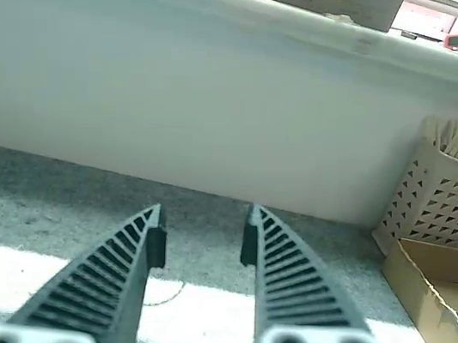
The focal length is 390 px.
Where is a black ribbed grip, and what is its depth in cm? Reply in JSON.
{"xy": [94, 297], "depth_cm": 8.7}
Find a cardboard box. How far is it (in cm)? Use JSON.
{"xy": [434, 304], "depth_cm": 38.7}
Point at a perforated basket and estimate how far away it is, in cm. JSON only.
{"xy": [422, 213], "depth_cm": 48.1}
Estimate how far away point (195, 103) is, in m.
0.494
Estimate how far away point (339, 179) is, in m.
0.535
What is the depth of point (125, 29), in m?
0.456
